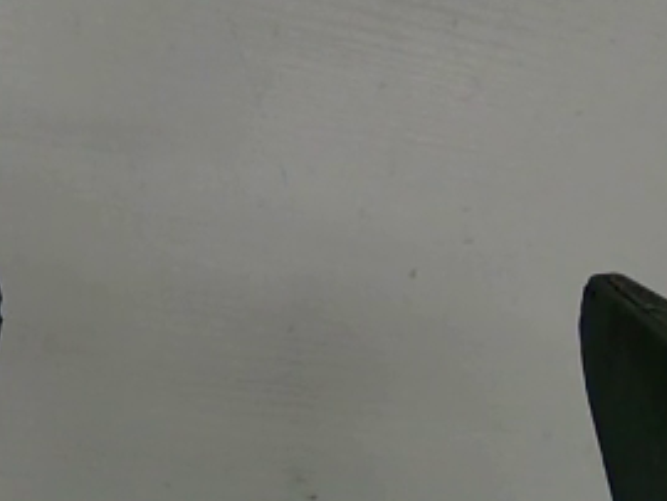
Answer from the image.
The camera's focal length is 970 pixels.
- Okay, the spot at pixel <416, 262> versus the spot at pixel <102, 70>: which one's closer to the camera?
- That's the spot at pixel <102, 70>.
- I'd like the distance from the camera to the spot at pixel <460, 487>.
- Roughly 312 mm from the viewpoint.
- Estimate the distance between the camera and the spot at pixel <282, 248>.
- 270 mm or so.
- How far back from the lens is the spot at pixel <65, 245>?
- Close to 249 mm.
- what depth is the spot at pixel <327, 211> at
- That's 272 mm.
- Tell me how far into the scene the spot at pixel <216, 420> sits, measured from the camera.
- I'd estimate 276 mm.
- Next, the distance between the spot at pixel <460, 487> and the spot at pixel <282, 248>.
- I'd say 102 mm.
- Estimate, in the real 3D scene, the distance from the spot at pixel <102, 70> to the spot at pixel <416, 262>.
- About 106 mm, straight-line.
